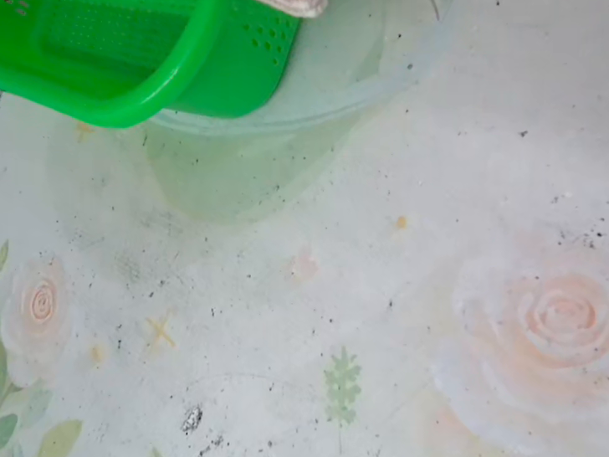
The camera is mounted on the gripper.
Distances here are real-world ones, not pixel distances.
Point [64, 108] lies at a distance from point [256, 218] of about one hundred seventeen millimetres.
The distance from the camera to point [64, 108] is two hundred ninety-four millimetres.
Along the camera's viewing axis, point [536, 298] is two hundred forty millimetres out.
